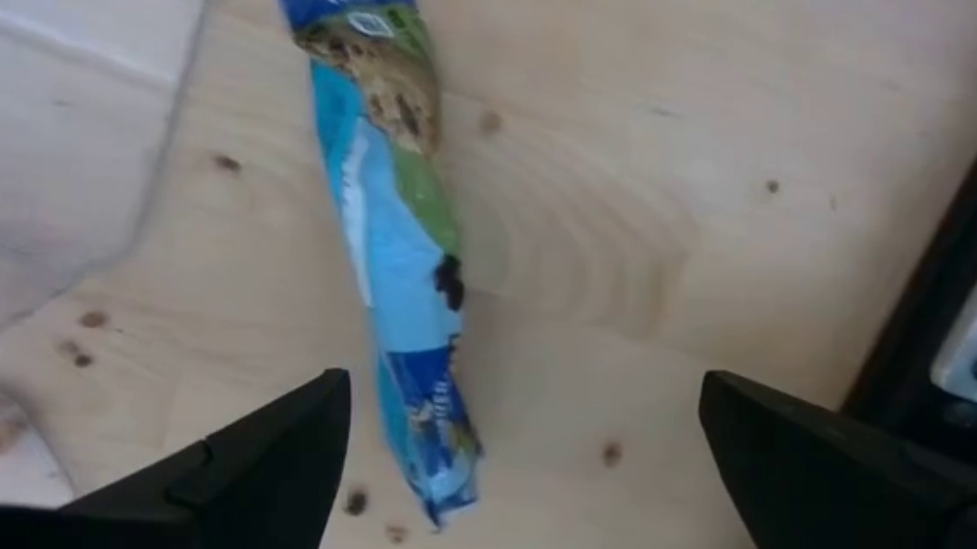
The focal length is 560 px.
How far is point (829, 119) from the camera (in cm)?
14.5
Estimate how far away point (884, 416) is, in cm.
15.7
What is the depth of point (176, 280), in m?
0.146
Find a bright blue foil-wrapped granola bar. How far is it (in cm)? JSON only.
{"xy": [354, 19], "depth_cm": 11.6}
